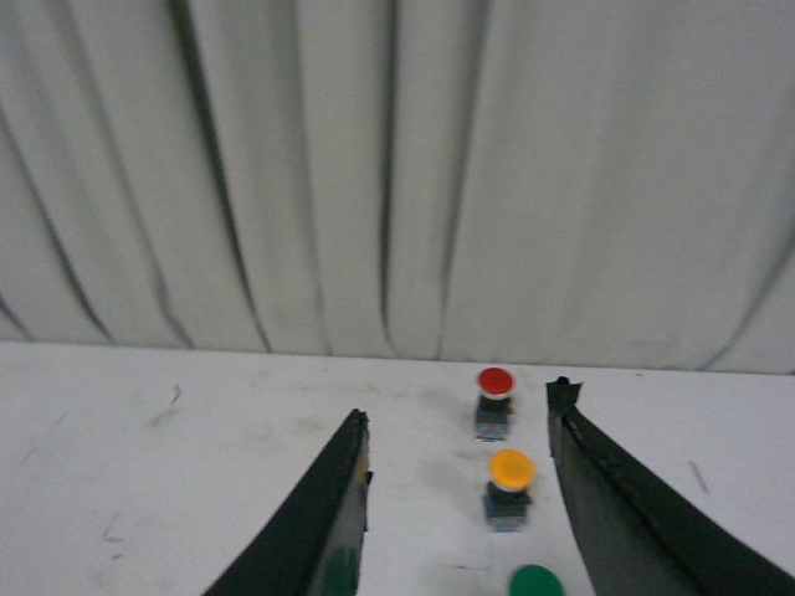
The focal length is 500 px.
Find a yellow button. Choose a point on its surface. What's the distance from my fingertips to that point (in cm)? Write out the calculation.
Where the fingertips would meet: pixel (437, 415), depth ≈ 10.0 cm
Yellow button: pixel (509, 488), depth ≈ 40.3 cm
Forward = object depth − fingertip depth = 40.3 − 10.0 = 30.3 cm
Right of the fingertips ≈ 8.3 cm
Down from the fingertips ≈ 12.8 cm
Total distance = √(forward² + right² + down²) = √(30.3² + 8.3² + 12.8²) = 33.9 cm
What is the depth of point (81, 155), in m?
0.480
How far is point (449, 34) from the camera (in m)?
0.380
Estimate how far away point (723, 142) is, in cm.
41.9
